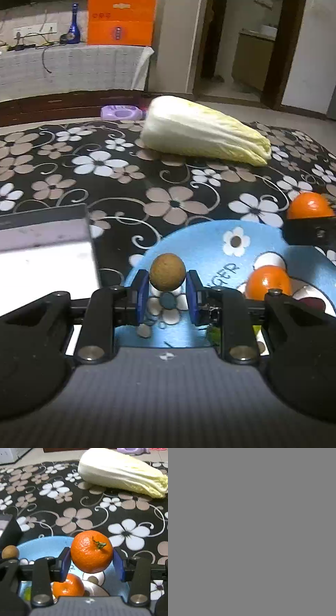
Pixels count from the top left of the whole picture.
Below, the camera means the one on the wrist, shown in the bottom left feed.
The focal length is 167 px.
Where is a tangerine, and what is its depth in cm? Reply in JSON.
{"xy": [91, 551], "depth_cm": 13.0}
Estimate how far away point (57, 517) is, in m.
0.332
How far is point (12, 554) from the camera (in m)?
0.200
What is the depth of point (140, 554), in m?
0.243
